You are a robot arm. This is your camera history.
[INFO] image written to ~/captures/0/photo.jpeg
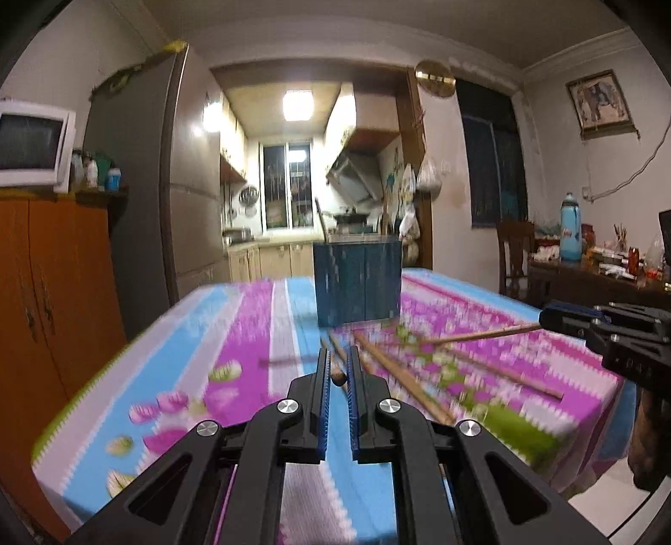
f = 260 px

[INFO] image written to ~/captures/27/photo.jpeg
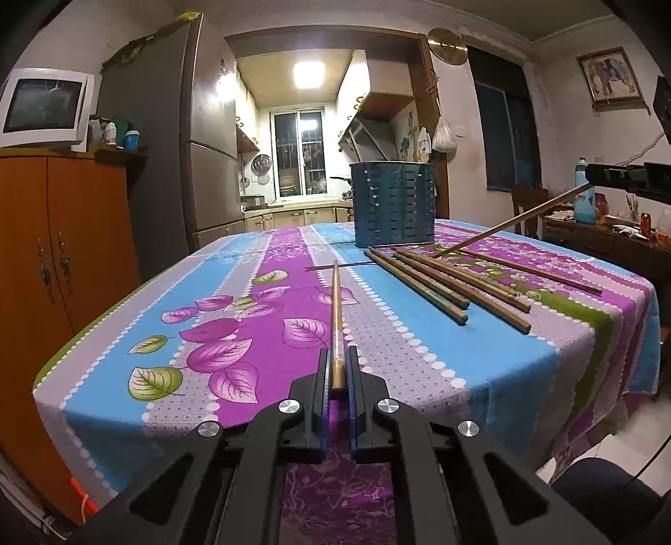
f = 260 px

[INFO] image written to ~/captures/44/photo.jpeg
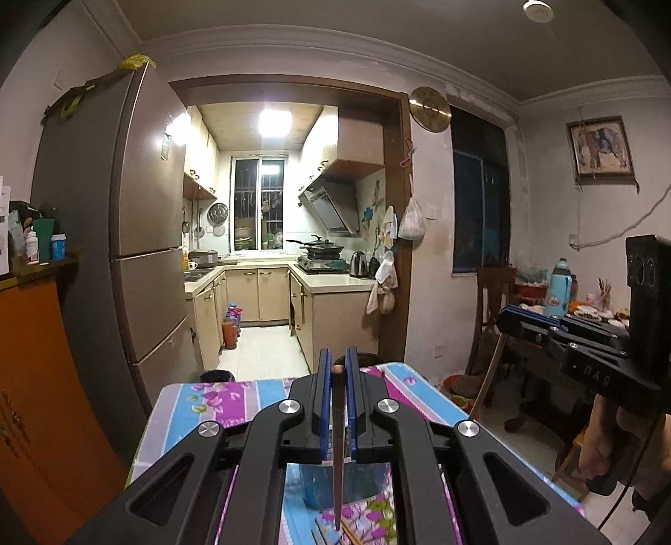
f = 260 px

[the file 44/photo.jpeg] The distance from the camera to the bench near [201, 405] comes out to 546 mm.
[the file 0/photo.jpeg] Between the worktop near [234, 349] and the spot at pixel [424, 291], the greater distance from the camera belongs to the spot at pixel [424, 291].
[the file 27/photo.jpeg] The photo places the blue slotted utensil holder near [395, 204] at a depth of 407 mm.
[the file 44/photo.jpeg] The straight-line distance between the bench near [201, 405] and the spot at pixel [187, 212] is 2953 mm.
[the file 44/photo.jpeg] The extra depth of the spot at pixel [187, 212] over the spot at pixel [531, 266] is 1004 mm.
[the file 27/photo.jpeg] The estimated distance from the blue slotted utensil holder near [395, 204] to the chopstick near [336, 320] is 286 mm.
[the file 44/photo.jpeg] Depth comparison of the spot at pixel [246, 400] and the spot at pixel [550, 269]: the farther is the spot at pixel [550, 269].
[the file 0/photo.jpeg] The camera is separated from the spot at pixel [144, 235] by 805 mm.
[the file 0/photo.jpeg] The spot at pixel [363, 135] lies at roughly 1932 mm from the camera.
